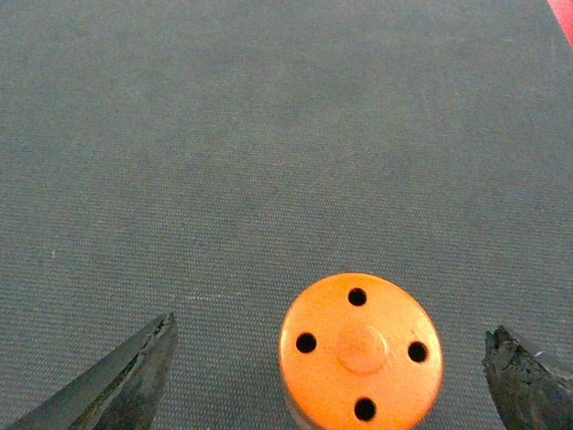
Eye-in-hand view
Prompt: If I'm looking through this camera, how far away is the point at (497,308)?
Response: 0.185 metres.

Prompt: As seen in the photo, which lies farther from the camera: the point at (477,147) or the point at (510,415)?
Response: The point at (477,147).

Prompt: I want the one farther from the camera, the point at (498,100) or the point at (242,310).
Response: The point at (498,100).

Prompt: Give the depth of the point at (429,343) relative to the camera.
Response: 0.102 metres.

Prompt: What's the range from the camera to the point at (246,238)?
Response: 0.211 metres.

